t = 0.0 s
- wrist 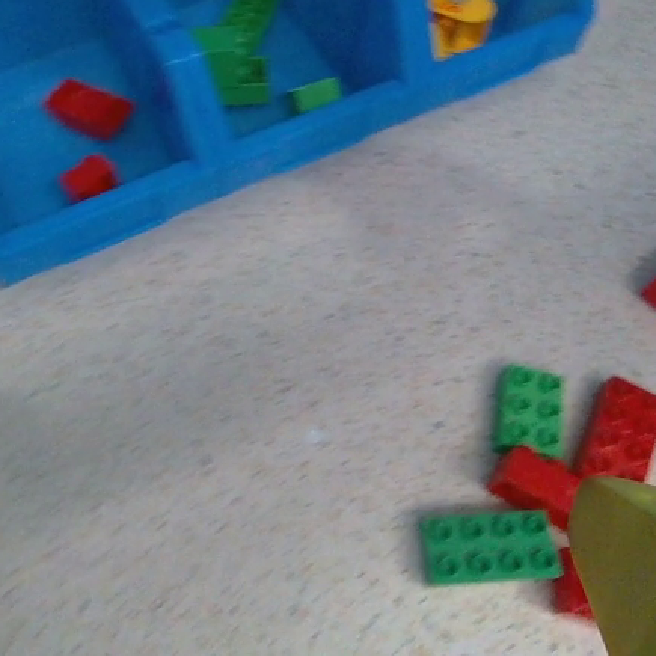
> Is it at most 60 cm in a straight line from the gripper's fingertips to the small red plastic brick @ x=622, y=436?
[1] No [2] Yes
[2] Yes
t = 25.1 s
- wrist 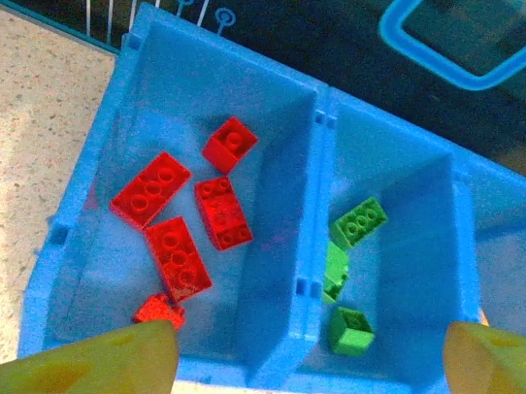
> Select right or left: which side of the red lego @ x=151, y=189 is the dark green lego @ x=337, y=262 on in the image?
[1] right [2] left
[1] right
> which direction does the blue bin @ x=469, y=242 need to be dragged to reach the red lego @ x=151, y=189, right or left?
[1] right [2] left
[2] left
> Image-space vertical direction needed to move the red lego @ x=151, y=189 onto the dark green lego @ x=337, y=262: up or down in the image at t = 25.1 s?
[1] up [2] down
[2] down
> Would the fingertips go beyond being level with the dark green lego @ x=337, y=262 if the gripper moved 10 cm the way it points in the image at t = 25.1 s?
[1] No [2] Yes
[1] No
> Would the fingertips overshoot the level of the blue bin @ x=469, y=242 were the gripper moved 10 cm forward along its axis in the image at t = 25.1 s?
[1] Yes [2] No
[2] No
